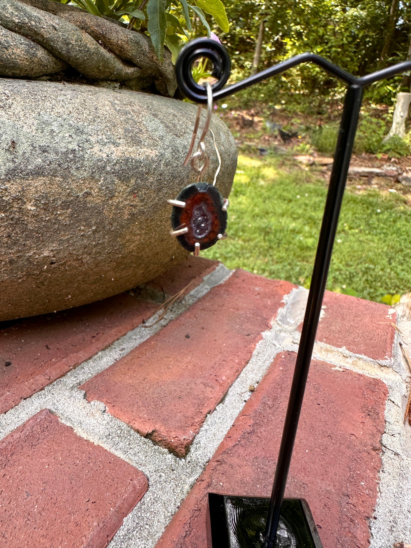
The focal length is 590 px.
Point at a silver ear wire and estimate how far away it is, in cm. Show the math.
Pixel: (201, 143)
Edge pixels: (198, 179), (208, 82)
Apparent span = sqrt((208 - 198)**2 + (179 - 82)**2) = 98 px
Physical span ~ 2.4 cm
Distance = focal length * physical span / apparent span = 590 * 2.4 / 98 = 14.4 cm
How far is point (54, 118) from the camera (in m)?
0.195
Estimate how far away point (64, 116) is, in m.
0.198
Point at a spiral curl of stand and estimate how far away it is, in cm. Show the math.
Pixel: (193, 56)
Edge pixels: (186, 96), (215, 41)
Apparent span = sqrt((215 - 186)**2 + (96 - 41)**2) = 62 px
Physical span ~ 1.3 cm
Distance = focal length * physical span / apparent span = 590 * 1.3 / 62 = 12.4 cm
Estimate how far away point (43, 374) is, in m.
0.213
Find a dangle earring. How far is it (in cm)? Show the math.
Pixel: (200, 197)
Edge pixels: (196, 255), (206, 82)
Apparent span = sqrt((206 - 196)**2 + (255 - 82)**2) = 173 px
Physical span ~ 4.2 cm
Distance = focal length * physical span / apparent span = 590 * 4.2 / 173 = 14.3 cm
